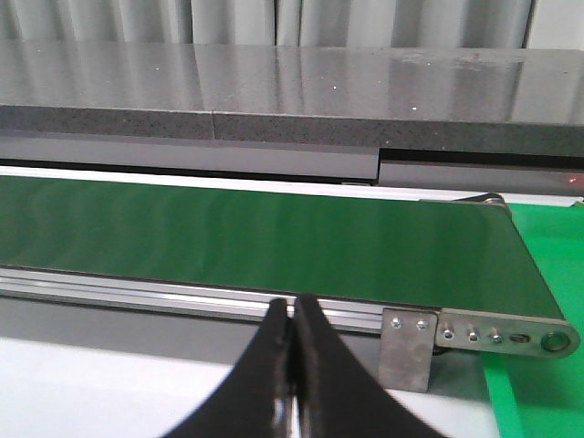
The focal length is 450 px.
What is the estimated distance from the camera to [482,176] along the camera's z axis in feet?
1.933

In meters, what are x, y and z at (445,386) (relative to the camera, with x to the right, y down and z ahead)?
(0.110, 0.126, 0.320)

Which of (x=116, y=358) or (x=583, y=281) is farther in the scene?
(x=583, y=281)

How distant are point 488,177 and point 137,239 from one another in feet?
1.470

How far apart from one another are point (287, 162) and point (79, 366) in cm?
37.0

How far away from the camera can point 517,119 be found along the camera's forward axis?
1.802 ft

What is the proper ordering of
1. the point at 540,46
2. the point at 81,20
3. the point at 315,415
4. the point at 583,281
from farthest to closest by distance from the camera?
the point at 81,20 → the point at 540,46 → the point at 583,281 → the point at 315,415

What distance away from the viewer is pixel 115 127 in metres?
0.619

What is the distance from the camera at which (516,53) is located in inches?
38.41

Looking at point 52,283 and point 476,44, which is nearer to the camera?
point 52,283

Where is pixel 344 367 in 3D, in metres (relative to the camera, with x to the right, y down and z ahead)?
(0.010, 0.028, 0.080)

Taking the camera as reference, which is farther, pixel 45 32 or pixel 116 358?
pixel 45 32

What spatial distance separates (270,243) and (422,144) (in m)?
0.297

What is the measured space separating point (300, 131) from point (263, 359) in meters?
0.517

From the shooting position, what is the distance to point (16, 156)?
679 mm

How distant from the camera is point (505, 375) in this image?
0.289m

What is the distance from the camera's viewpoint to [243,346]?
35.3 cm

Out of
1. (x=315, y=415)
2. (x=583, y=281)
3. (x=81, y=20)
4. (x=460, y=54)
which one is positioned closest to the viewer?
(x=315, y=415)

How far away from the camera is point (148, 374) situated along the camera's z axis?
12.99 inches

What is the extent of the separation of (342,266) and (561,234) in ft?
0.958

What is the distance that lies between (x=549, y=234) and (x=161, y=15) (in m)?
1.001

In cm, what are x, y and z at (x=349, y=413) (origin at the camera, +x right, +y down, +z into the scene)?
(0.9, 3.0, 6.6)

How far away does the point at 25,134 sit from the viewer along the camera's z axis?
658mm
